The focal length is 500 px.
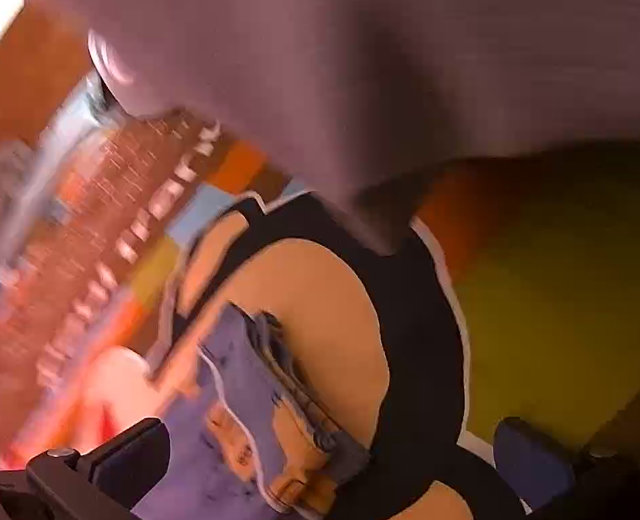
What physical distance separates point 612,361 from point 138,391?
317 millimetres

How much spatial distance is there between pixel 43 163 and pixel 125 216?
3.469 feet

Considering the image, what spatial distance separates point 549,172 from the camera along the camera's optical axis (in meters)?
0.180

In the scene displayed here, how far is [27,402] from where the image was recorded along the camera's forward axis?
0.595m

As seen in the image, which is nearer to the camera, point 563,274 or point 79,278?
point 563,274

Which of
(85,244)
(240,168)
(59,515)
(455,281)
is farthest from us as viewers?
(85,244)

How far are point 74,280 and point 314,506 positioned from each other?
64.5 centimetres

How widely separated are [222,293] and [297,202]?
0.077m

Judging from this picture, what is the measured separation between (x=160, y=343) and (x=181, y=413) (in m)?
0.101

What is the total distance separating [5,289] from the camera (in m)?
1.393

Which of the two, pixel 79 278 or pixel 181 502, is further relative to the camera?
pixel 79 278

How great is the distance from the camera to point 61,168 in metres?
1.398

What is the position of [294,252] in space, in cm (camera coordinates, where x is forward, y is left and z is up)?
(28.6, 1.4, 0.4)

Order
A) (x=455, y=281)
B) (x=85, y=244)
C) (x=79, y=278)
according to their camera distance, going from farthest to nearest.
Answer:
(x=85, y=244)
(x=79, y=278)
(x=455, y=281)

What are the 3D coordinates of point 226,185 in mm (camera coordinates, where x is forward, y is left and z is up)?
(416, 78, 63)

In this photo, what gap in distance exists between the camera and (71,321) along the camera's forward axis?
0.606 metres

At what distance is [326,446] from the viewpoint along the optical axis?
17.1 cm

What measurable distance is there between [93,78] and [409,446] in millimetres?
1779

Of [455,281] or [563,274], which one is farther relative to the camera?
[455,281]

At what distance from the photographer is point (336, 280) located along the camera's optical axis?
245 mm

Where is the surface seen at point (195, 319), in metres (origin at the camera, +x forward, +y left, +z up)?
(0.335, 0.084, -0.040)

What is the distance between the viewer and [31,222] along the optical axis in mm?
1383

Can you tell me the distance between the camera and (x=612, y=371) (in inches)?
5.04
